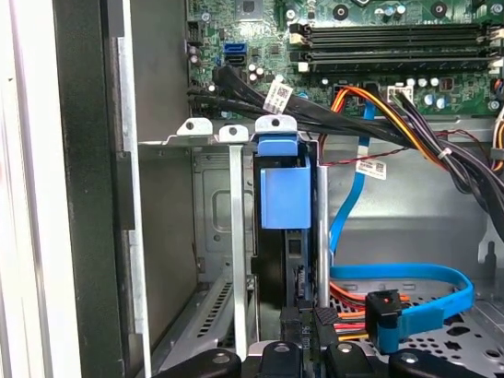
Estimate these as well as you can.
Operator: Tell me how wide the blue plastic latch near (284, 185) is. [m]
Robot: Measured across, the blue plastic latch near (284, 185) comes to 0.021 m.
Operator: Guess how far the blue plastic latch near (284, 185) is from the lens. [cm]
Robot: Along the camera's viewing axis, the blue plastic latch near (284, 185) is 15.5 cm out.
